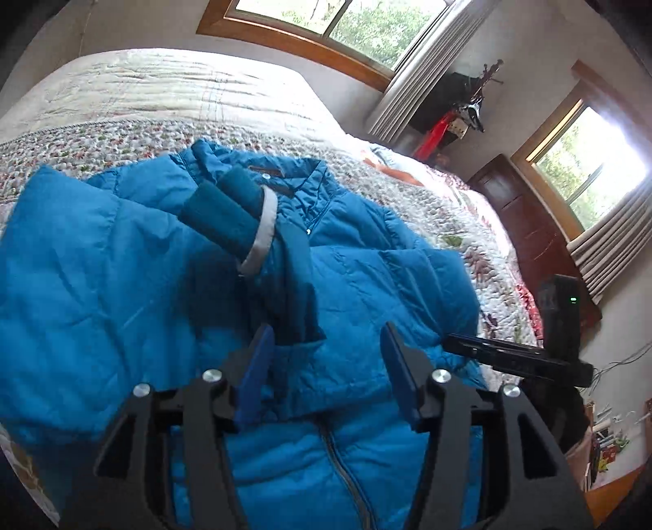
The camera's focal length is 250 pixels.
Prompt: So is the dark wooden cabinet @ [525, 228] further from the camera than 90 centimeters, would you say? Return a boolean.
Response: true

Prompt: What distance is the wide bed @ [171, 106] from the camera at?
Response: 29.1 centimeters

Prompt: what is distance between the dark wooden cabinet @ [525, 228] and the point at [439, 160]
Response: 101.5 centimeters

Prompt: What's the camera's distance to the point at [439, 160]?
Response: 203.1 centimeters

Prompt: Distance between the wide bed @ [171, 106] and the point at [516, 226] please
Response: 229.5 centimeters

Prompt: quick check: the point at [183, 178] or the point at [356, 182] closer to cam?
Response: the point at [183, 178]

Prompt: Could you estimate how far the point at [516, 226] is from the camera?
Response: 164.4 centimeters

